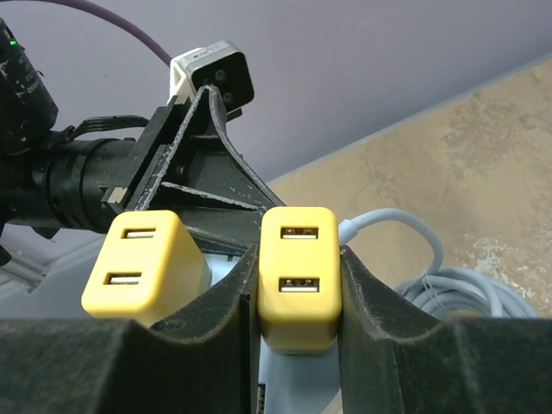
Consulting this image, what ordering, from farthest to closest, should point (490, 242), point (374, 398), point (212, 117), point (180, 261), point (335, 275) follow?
point (490, 242), point (212, 117), point (180, 261), point (335, 275), point (374, 398)

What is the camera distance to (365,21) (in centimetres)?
43.1

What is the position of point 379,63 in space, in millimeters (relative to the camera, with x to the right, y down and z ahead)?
(132, -183, 469)

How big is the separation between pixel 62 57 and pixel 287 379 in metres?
0.456

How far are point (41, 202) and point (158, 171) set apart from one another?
0.087 metres

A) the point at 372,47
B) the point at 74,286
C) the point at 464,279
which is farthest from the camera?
the point at 74,286

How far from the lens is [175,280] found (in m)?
0.127

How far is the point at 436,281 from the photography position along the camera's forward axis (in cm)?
28.1

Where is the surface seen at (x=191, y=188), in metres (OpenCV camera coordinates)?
(-0.043, -0.009, 0.197)

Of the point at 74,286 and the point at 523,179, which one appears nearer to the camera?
the point at 523,179

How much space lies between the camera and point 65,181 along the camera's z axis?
0.219m

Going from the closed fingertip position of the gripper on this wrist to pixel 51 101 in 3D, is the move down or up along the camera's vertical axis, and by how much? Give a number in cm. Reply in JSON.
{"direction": "up", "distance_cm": 7.8}

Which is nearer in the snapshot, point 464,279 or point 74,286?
point 464,279

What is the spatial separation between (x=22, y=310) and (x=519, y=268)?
2.463 feet

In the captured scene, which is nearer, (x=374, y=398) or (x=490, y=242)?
(x=374, y=398)

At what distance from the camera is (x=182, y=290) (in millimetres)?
131

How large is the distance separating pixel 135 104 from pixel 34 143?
29.1 cm

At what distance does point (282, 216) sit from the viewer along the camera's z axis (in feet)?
0.402

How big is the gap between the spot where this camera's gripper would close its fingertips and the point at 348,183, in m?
0.333

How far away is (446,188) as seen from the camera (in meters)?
0.392

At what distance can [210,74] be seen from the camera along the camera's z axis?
0.831 ft

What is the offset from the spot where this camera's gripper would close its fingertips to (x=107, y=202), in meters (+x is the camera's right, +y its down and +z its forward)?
(-0.088, -0.020, 0.030)

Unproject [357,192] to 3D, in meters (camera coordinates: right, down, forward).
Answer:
(0.100, -0.017, 0.452)

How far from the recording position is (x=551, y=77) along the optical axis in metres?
0.404

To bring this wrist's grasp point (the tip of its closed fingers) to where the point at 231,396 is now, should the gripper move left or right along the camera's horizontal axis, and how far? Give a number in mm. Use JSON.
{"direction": "left", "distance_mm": 19}

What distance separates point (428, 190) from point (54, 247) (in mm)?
636

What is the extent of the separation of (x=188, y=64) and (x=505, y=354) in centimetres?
25.6
